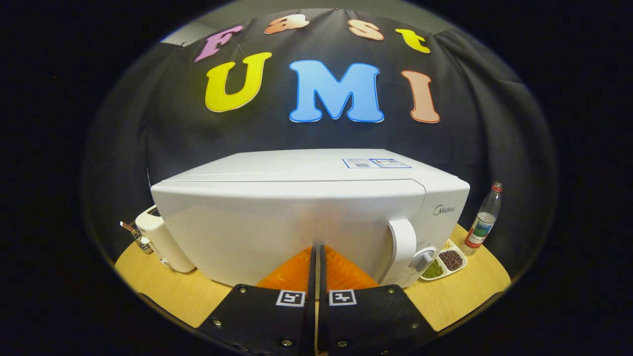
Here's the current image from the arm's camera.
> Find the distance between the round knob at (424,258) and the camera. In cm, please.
14 centimeters
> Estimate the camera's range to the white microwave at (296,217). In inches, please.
5 inches
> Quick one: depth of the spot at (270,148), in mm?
549 millimeters
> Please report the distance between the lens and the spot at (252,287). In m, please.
0.07 meters
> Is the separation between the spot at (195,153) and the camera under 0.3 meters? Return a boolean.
false
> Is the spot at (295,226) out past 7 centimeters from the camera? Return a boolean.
true
